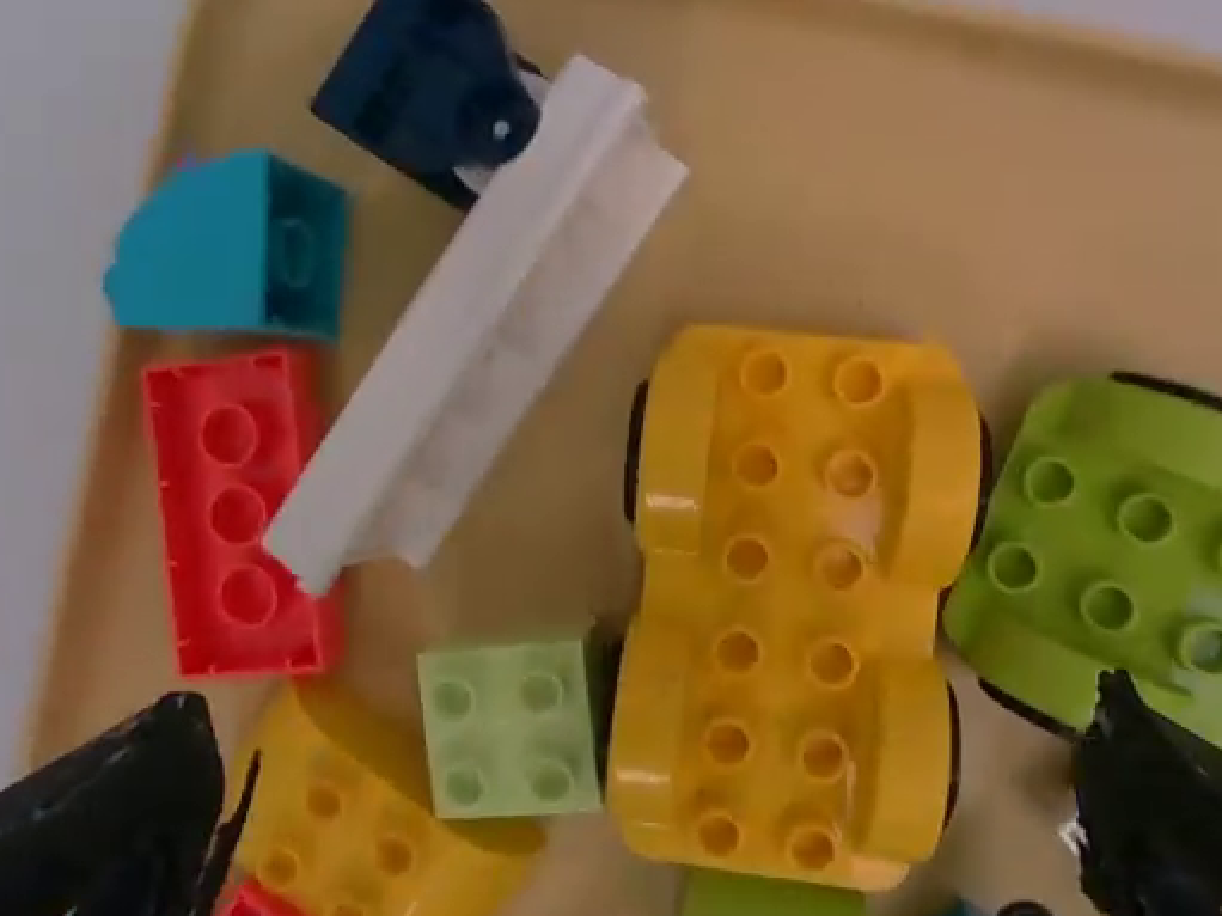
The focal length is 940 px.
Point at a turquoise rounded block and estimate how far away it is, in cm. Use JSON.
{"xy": [230, 247], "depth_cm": 17.1}
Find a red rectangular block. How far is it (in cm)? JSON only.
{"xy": [240, 510], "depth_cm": 18.9}
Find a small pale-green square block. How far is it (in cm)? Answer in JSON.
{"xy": [510, 730], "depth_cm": 17.2}
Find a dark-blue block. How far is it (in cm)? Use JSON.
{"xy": [426, 80], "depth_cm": 16.2}
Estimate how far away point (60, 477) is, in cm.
20.8
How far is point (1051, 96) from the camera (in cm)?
17.6
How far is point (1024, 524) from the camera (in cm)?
16.5
